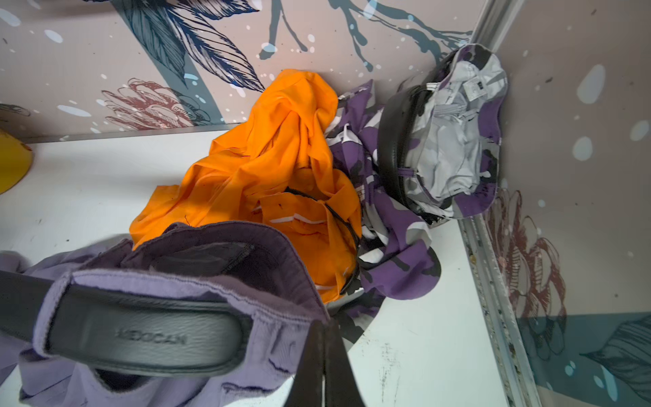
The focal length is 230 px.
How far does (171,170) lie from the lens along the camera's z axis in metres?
0.529

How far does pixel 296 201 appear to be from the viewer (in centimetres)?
40.1

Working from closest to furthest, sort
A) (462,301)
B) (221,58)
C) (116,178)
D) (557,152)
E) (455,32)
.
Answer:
(557,152)
(462,301)
(455,32)
(221,58)
(116,178)

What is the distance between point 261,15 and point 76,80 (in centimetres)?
45.6

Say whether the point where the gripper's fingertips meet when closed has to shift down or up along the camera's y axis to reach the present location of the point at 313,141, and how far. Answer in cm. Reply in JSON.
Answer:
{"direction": "up", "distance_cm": 15.0}

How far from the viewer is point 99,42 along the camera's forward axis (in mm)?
448

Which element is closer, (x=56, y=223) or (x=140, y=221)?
(x=140, y=221)

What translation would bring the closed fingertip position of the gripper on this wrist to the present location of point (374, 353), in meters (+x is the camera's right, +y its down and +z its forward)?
(0.076, 0.165, 0.250)

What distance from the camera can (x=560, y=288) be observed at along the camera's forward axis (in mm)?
292

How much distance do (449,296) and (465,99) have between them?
1.202ft

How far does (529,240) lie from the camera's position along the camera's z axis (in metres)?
0.339

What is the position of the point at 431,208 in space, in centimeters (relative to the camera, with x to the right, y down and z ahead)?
(17.7, 1.1, 37.3)

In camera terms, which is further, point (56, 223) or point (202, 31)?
point (56, 223)

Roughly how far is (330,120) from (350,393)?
1.420 feet

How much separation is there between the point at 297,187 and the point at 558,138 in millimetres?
374

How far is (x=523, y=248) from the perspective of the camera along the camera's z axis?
1.162 ft

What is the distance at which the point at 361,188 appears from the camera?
0.367 meters

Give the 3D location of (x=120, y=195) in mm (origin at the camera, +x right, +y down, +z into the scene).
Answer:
(-454, -11, 510)

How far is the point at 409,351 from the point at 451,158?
32.8cm

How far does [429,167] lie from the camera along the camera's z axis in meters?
0.430

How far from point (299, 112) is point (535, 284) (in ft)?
1.477

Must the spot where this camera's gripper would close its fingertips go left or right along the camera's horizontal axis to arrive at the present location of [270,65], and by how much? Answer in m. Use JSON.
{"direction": "left", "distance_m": 0.115}

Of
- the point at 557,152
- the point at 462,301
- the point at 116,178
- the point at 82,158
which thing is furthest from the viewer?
the point at 82,158

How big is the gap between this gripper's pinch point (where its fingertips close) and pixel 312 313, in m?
0.015

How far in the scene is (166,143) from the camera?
22.30 inches

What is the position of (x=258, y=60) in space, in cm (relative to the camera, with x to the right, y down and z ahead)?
(-13.6, -27.6, 47.9)

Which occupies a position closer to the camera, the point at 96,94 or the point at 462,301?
the point at 462,301
